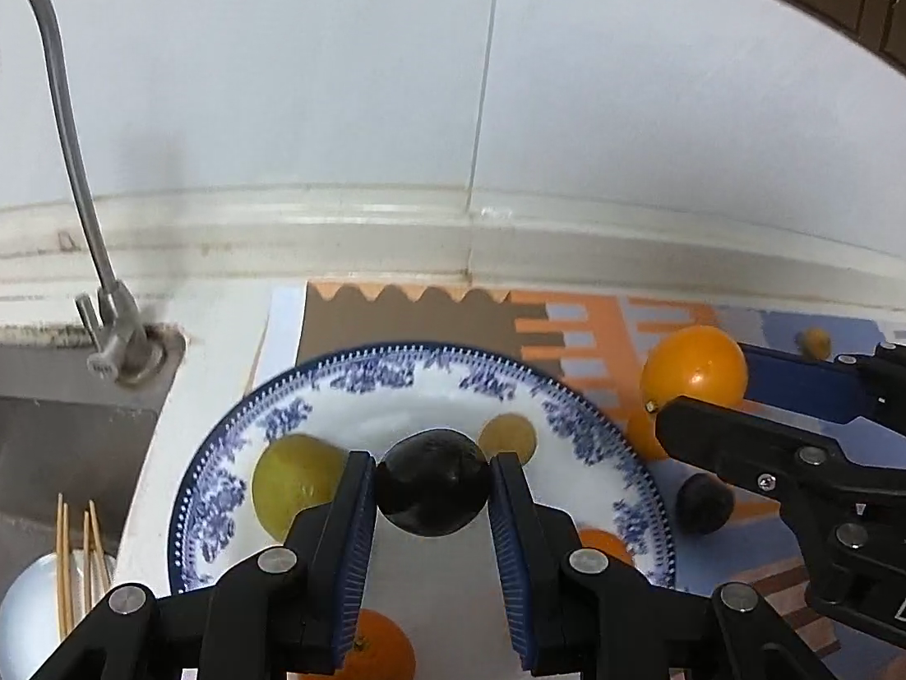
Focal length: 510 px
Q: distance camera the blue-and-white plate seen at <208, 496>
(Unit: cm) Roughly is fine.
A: 20cm or so.
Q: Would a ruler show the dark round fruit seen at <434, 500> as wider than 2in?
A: No
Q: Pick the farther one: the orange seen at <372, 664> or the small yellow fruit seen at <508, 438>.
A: The farther one is the small yellow fruit.
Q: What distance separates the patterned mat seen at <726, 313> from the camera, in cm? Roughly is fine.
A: 35cm.
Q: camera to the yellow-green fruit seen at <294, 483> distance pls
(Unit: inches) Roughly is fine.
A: Approximately 7in.
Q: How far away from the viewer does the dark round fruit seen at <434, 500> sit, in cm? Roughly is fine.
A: I'd say 11cm.
